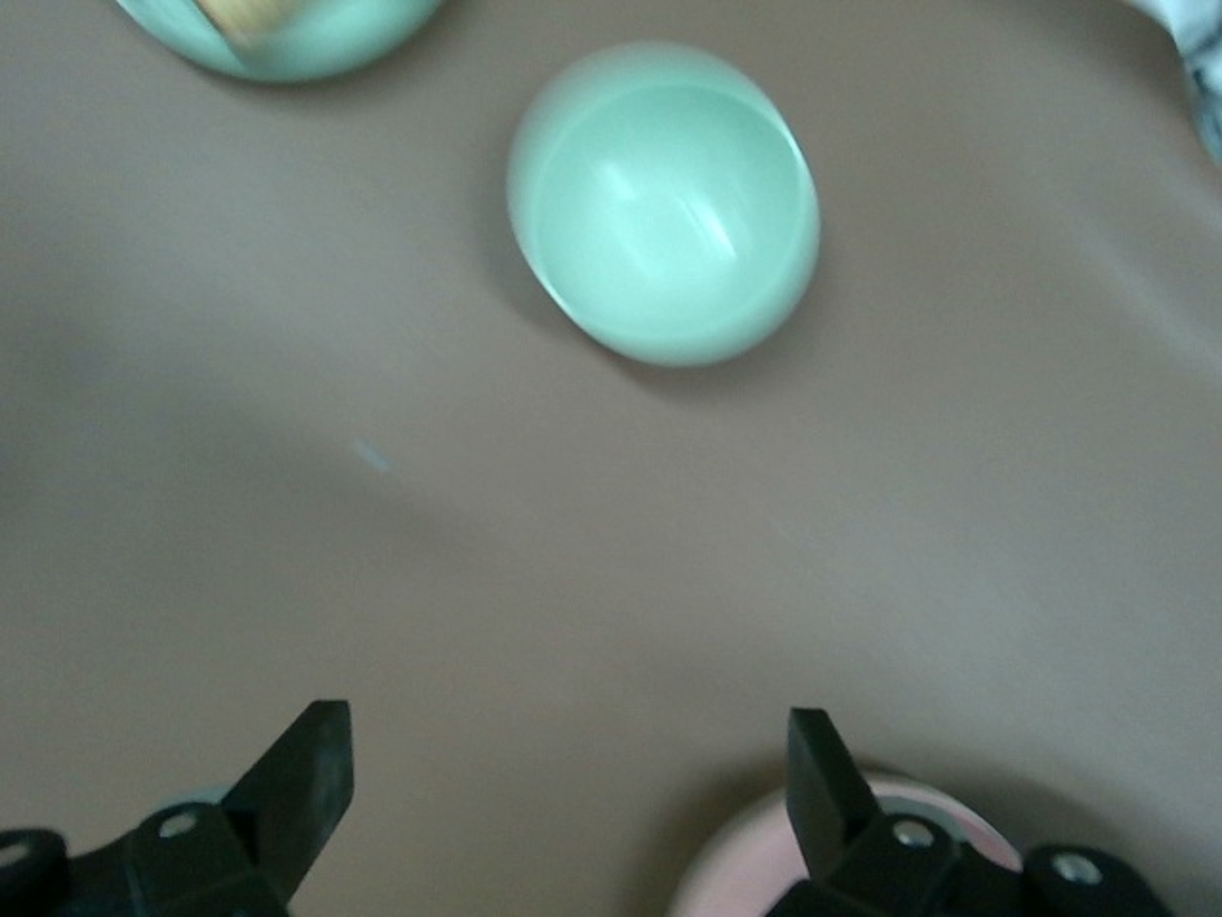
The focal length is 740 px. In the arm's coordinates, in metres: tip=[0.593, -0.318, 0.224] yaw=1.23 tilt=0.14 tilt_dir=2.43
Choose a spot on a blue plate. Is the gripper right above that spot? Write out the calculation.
Blue plate: at (333, 37)
Going straight down, the gripper lands at: (577, 606)
Offset right in the picture ≈ -0.116 m
Offset up in the picture ≈ 0.287 m
Picture right, in the arm's axes = (cos(yaw), sin(yaw)) = (cos(1.23), sin(1.23)) = (0.334, 0.942)
Picture up, in the arm's axes = (-sin(yaw), cos(yaw)) = (-0.942, 0.334)
Move = offset right * picture right + offset up * picture up = -0.116 * (0.334, 0.942) + 0.287 * (-0.942, 0.334) = (-0.309, -0.013) m
Goal = tip + move = (0.593, -0.318) + (-0.309, -0.013) = (0.284, -0.331) m
Length of the move = sqrt((-0.309)^2 + (-0.013)^2) = 0.309 m
Lined up (within 0.02 m)? 0.309 >= 0.02, so no
